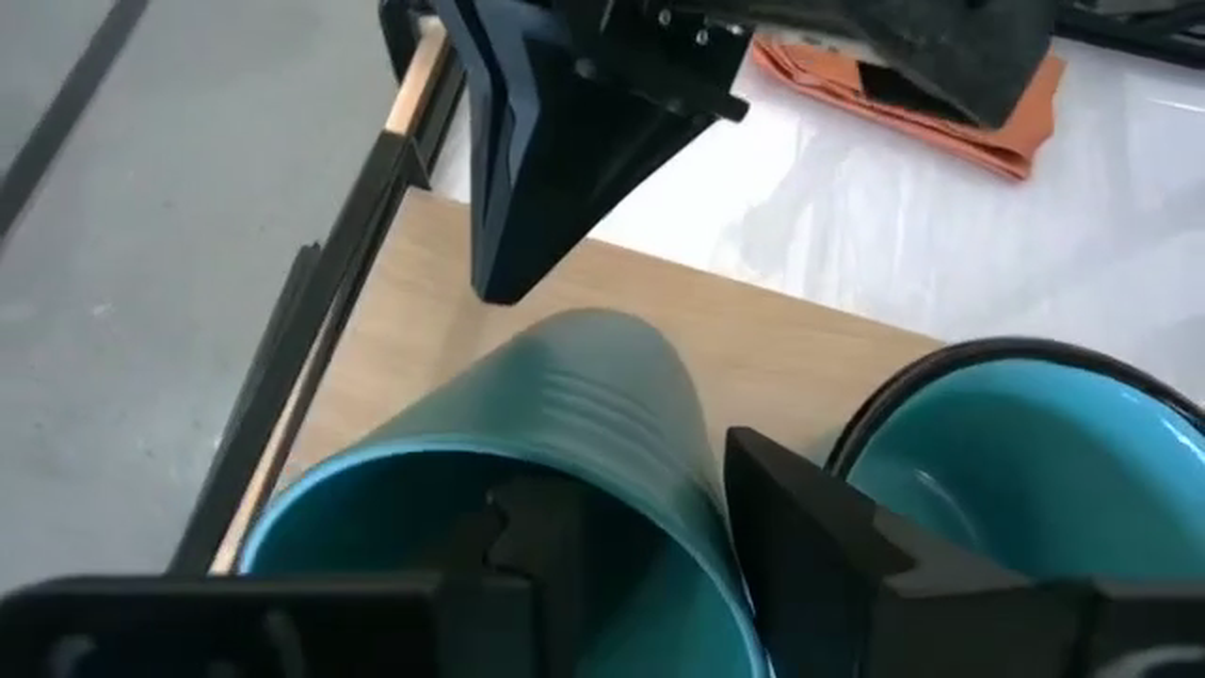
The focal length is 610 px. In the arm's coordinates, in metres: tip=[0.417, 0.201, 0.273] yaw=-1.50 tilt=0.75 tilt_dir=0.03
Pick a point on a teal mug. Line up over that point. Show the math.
Teal mug: pixel (1023, 443)
Spot straight below the gripper: (611, 559)
Error right in the image ≈ 0.110 m
Error up in the image ≈ 0.016 m
Image right, in the arm's axes = (cos(yaw), sin(yaw)) = (cos(-1.50), sin(-1.50)) = (0.071, -0.997)
Image up, in the arm's axes = (-sin(yaw), cos(yaw)) = (0.997, 0.071)
Move = error right × image right + error up × image up = 0.110 × (0.071, -0.997) + 0.016 × (0.997, 0.071) = (0.024, -0.109) m
Goal = tip + move = (0.417, 0.201) + (0.024, -0.109) = (0.441, 0.092) m
Distance to move = √(0.024² + (-0.109)²) = 0.112 m
Lined up already (within 0.02 m)? 0.112 ≥ 0.02, so no
